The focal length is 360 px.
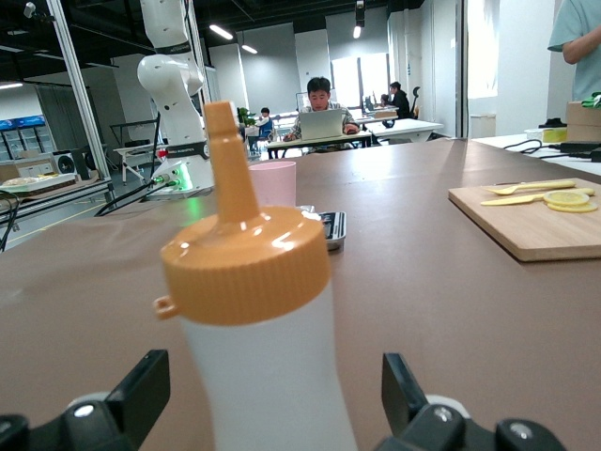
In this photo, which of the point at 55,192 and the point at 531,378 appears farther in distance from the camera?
the point at 55,192

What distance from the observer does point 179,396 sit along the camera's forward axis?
27.2 cm

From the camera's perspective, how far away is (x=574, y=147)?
1.05 meters

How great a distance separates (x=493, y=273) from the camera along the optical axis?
39.7 cm

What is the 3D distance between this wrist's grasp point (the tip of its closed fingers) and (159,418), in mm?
147

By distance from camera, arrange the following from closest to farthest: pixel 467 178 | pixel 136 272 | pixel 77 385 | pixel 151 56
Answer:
pixel 77 385 → pixel 136 272 → pixel 467 178 → pixel 151 56

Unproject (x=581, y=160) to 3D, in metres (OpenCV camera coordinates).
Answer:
(0.726, -0.174, 0.937)

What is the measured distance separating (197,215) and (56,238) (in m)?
0.30

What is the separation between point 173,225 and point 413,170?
66.8 centimetres

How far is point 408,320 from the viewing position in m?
0.33

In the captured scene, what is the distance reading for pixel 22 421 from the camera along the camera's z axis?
3.98 inches

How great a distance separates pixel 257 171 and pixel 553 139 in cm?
125.2

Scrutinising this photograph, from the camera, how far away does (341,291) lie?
0.40 meters

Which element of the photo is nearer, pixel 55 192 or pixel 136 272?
pixel 136 272

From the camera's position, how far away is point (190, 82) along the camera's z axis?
42.65 inches

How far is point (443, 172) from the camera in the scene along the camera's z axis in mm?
970

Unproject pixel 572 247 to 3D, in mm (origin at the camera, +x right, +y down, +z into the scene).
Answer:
(302, 23, 403)

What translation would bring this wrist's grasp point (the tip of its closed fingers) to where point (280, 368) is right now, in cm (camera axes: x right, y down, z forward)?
(0.4, -1.9, -5.9)

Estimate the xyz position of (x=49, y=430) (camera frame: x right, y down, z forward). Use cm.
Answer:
(-7.2, 5.8, 10.2)

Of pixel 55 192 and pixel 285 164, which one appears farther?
pixel 55 192

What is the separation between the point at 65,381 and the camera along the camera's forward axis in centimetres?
30.6

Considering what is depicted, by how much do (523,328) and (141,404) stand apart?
29.9 centimetres

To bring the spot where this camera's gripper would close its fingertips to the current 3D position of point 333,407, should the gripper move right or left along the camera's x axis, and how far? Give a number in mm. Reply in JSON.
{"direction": "right", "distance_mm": 21}

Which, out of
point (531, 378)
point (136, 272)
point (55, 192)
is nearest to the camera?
point (531, 378)

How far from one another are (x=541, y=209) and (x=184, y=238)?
0.57 m

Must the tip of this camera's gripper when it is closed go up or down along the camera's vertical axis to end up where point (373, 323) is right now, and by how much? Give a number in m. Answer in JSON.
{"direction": "down", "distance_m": 0.029}

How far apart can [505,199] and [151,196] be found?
3.092 feet
